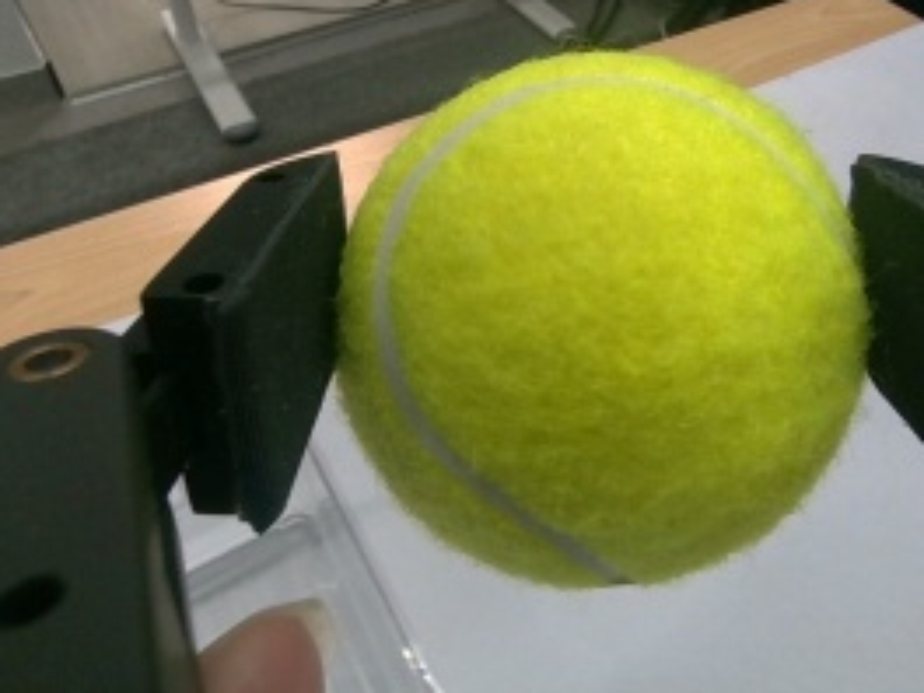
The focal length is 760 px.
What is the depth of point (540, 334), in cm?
8.4
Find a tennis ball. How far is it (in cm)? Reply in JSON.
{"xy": [603, 295], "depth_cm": 8.4}
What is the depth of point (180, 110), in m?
1.545
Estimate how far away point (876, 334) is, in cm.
10.2
